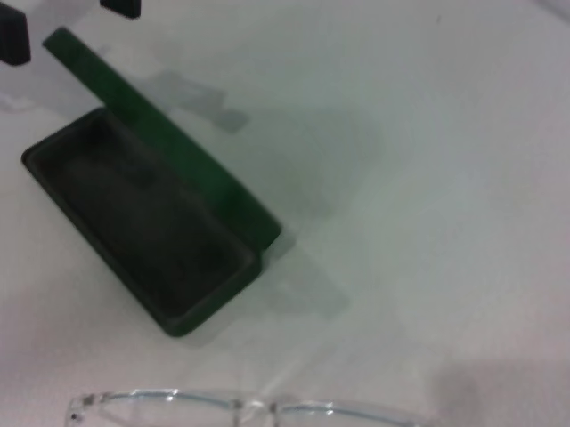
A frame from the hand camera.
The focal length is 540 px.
In this photo, of point (525, 277) and point (326, 22), the more distant one is point (326, 22).
Seen from the camera, point (483, 302) lies at a depth of 290 mm.
As the crow flies, point (525, 277) to point (80, 327) is 242 mm.
From point (130, 60) to point (483, 302) it is 297 mm.
From the lens, point (130, 60) is about 404 mm away.
